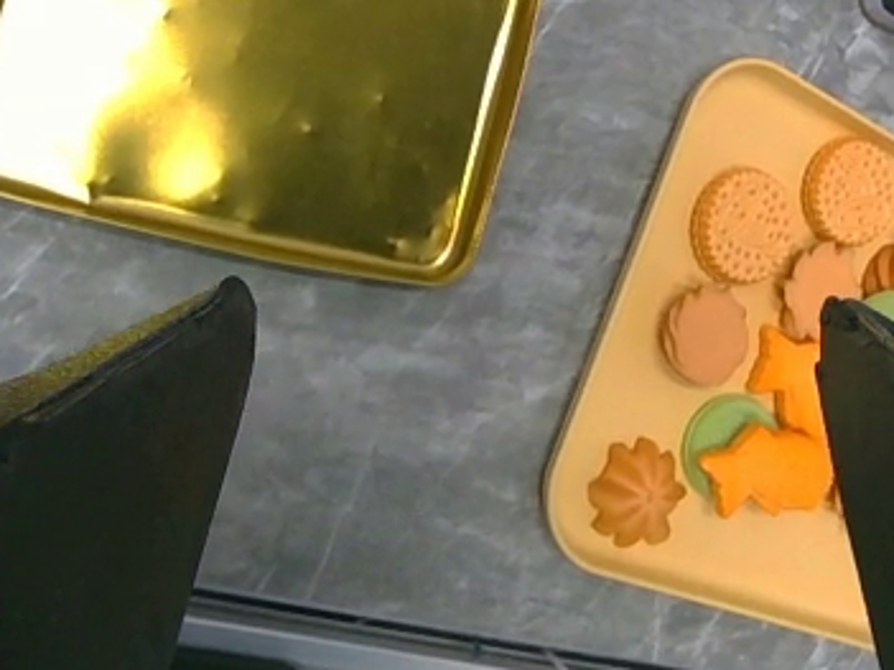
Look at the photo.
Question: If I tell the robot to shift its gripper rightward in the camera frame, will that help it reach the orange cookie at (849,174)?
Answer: yes

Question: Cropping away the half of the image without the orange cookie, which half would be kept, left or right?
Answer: right

